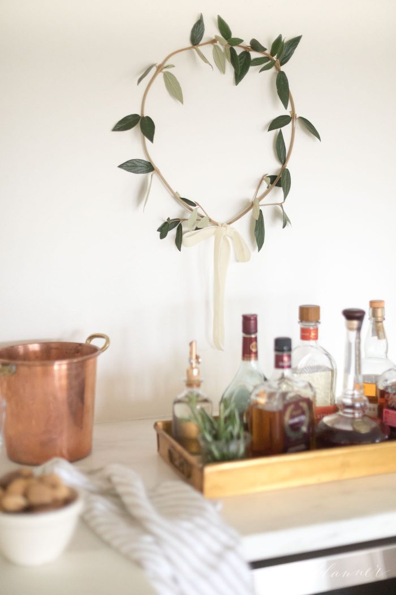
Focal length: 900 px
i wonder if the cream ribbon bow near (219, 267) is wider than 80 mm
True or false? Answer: True
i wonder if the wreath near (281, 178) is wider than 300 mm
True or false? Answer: True
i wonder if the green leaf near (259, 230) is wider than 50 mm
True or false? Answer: False
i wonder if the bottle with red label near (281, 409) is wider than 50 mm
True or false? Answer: True
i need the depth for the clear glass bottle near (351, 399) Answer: 164.5 cm
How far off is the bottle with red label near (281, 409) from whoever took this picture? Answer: 158.8 cm
